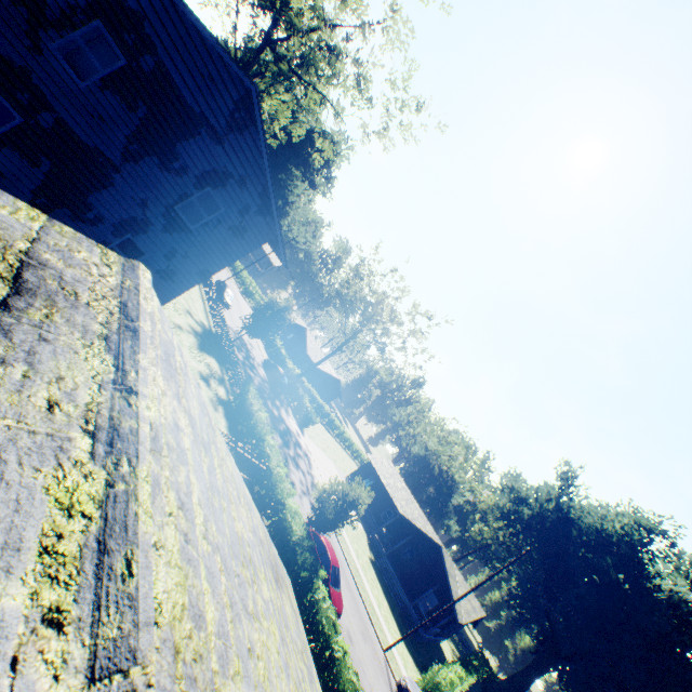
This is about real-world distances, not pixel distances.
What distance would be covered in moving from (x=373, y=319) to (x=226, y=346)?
23622mm

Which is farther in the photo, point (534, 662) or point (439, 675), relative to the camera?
point (534, 662)

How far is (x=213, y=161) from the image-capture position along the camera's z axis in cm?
1286

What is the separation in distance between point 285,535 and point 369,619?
13.1 m

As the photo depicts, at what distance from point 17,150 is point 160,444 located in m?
14.4

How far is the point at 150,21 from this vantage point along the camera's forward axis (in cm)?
1016

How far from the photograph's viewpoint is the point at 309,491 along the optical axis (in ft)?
95.0

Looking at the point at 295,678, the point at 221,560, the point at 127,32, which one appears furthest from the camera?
the point at 127,32

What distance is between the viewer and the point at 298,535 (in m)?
16.6

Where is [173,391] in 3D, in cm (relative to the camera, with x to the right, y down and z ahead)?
(-103, 28, 207)

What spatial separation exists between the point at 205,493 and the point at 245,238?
47.7 ft

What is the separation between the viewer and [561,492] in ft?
188

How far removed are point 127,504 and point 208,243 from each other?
1513cm

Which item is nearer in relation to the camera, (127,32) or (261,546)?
(261,546)

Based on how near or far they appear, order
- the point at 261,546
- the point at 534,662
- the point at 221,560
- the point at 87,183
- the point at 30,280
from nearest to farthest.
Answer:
the point at 30,280 < the point at 221,560 < the point at 261,546 < the point at 87,183 < the point at 534,662

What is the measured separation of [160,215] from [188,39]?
18.4 feet

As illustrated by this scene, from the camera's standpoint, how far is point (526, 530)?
56.3 meters

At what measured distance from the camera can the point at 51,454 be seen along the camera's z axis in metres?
1.04

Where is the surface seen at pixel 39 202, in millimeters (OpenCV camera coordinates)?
(-10181, -4758, 11492)

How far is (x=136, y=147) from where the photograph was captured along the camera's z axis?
1170 cm

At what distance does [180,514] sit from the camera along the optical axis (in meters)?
1.44

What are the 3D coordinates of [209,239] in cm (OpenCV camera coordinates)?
(-569, -443, 1441)

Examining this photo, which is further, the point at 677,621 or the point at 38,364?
the point at 677,621
